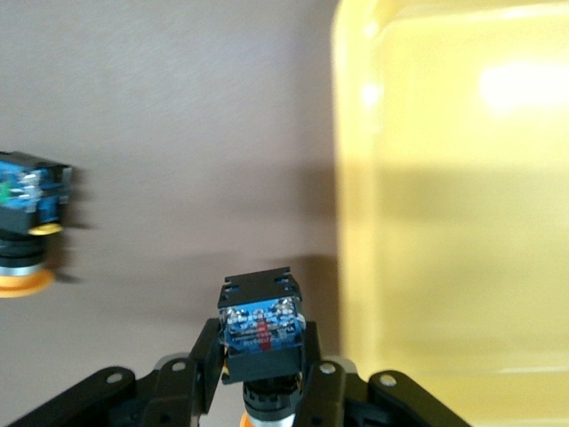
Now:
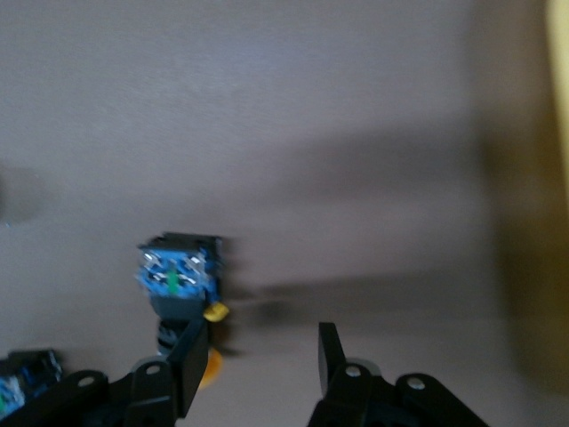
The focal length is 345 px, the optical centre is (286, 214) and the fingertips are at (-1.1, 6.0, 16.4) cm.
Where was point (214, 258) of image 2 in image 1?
[55, 180]
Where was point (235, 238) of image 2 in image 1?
[84, 169]
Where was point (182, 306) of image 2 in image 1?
[6, 216]
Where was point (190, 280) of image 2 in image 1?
[22, 194]
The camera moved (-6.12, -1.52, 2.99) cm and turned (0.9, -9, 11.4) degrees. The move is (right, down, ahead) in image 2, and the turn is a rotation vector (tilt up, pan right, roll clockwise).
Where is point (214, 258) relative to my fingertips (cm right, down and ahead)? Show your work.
Match in image 1: (55, 180)
Lens distortion: small
Corrected for the turn = (55, 180) rotated by (-0.9, 9, -11.4) degrees = (125, 225)
Disparity in x = 125 - 214 = -89 px
Pixels from centre = 125 - 286 = -161 px
Depth = (focal length * move right - pixels from centre * move ahead) / disparity = (345 * (-6.12) - (-161) * 2.99) / (-89) = (-2111.4 - (-481.39)) / (-89) = -1630.01 / (-89) = 18.3 cm
Right of the camera = (x - centre x) * depth / focal length = (214 - 286) * 18.3 / 345 = -3.8 cm
Down from the camera = (y - centre y) * depth / focal length = (258 - 214) * 18.3 / 345 = 2.3 cm
From the fingertips = (right, down, depth) - fingertips = (-3.8, 2.3, 18.3) - (-1.1, 6.0, 16.4) = (-2.7, -3.7, 1.9) cm
Between the fingers? no
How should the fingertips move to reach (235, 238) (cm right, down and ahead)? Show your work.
Match in image 1: (84, 169)
Lens distortion: small
Corrected for the turn = (84, 169) rotated by (-0.9, 9, -11.4) degrees = (147, 210)
Disparity in x = 147 - 235 = -88 px
Pixels from centre = 147 - 286 = -139 px
Depth = (focal length * move right - pixels from centre * move ahead) / disparity = (345 * (-6.12) - (-139) * 2.99) / (-88) = (-2111.4 - (-415.61)) / (-88) = -1695.79 / (-88) = 19.3 cm
Right of the camera = (x - centre x) * depth / focal length = (235 - 286) * 19.3 / 345 = -2.9 cm
Down from the camera = (y - centre y) * depth / focal length = (238 - 214) * 19.3 / 345 = 1.3 cm
From the fingertips = (right, down, depth) - fingertips = (-2.9, 1.3, 19.3) - (-1.1, 6.0, 16.4) = (-1.8, -4.7, 2.9) cm
Between the fingers? no
